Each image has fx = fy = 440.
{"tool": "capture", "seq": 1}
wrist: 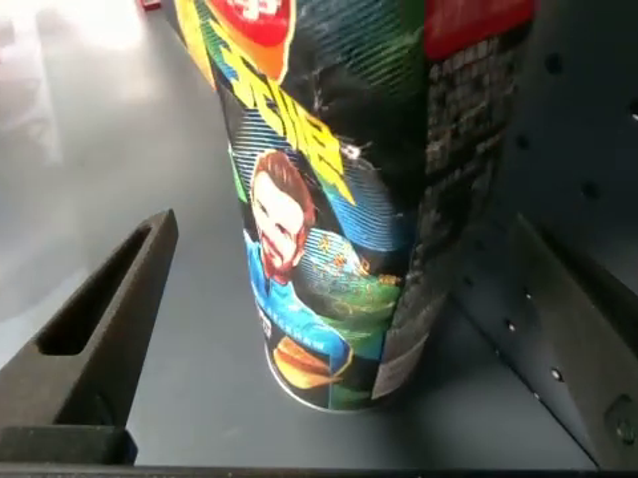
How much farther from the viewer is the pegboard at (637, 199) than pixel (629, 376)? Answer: 1.5 in
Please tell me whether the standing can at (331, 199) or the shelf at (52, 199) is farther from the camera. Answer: the shelf
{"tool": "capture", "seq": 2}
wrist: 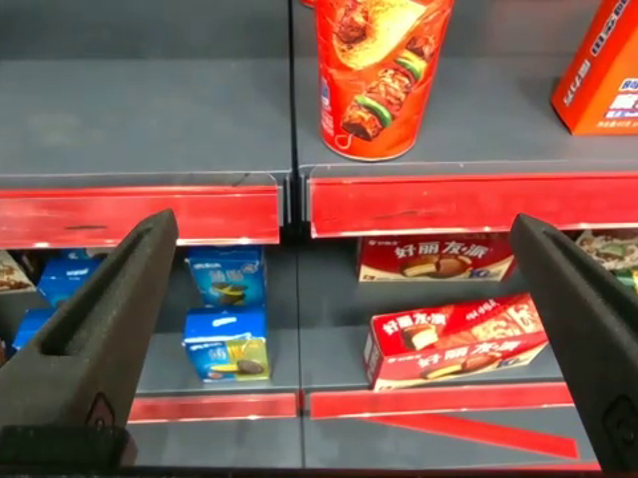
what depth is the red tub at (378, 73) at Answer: 9.6 in
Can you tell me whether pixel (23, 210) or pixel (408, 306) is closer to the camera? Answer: pixel (23, 210)
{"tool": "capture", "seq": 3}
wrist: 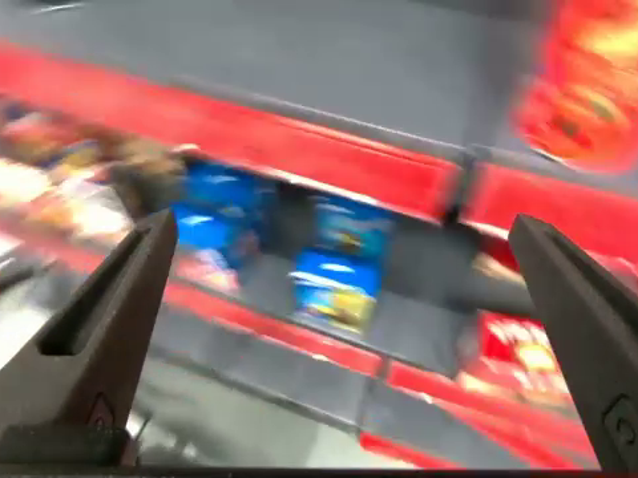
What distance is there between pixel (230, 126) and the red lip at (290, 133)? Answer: 1.7 in
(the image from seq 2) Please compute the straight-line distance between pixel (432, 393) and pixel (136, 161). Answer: 17.9 in
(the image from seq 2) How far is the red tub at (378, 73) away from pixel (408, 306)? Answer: 16.7 in
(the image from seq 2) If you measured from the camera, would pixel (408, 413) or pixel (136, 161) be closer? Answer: pixel (136, 161)
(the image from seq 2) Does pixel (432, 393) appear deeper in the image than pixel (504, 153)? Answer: yes
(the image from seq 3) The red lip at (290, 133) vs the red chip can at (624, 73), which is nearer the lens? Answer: the red chip can
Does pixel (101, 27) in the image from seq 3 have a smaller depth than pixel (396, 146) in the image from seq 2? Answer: no
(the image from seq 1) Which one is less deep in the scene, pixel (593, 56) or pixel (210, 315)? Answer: pixel (593, 56)
